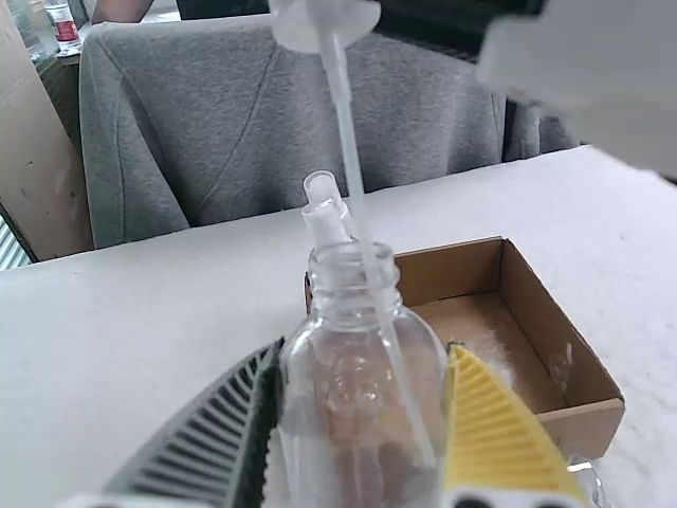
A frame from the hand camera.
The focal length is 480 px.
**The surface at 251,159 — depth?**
51 centimeters from the camera.

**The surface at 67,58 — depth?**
125 centimeters from the camera.

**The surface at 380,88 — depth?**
49 centimeters from the camera.

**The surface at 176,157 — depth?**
51 centimeters from the camera.

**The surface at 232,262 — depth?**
48 centimeters from the camera.

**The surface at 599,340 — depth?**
35 centimeters from the camera.

